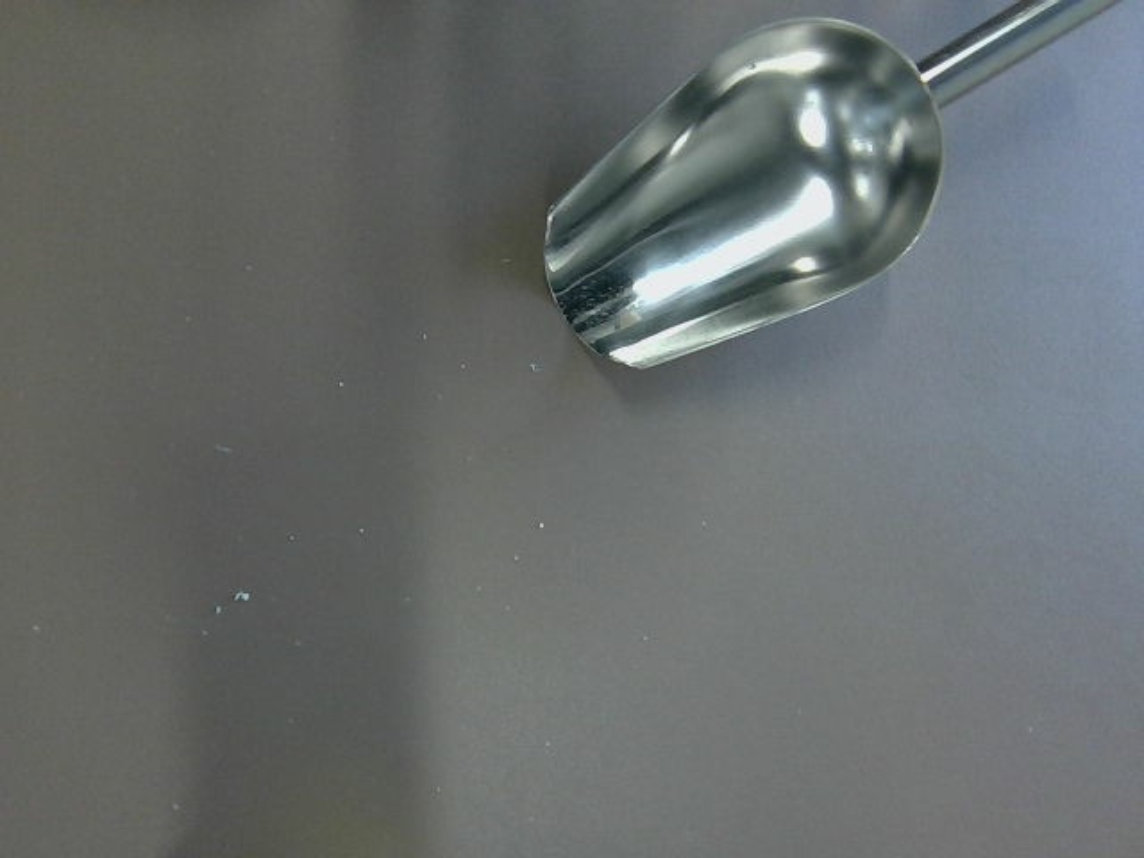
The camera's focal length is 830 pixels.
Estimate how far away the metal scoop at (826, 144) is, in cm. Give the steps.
Physical span ≈ 9.4 cm
Endpoints: (742, 41), (909, 244)
Span in the image = sqrt((909 - 742)^2 + (244 - 41)^2) = 263 px
Distance from the camera = focal length * physical span / span in the image = 830 * 9.4 / 263 = 29.7 cm
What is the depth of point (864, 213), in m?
0.303
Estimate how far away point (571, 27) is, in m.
0.326
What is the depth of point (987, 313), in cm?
33.6
